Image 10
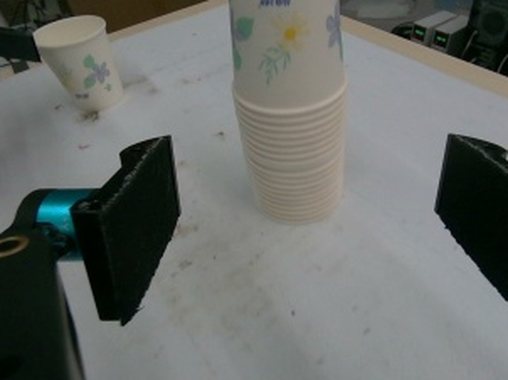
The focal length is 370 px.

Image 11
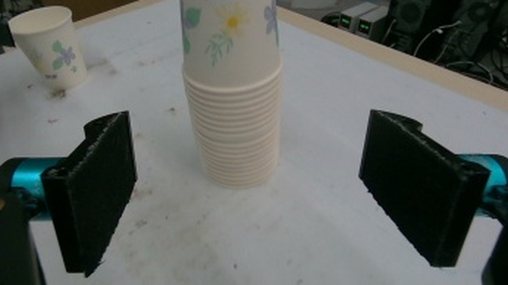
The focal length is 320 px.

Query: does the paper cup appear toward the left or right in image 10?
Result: Left
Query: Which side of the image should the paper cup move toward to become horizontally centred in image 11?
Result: Right
